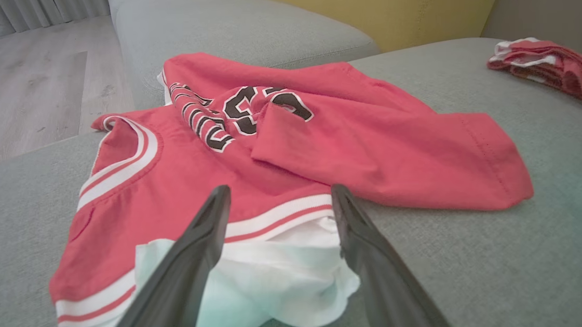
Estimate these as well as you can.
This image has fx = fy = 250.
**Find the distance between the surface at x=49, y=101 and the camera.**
112.5 centimeters

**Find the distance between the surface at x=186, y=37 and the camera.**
55.6 centimeters

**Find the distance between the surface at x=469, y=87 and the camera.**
30.7 centimeters

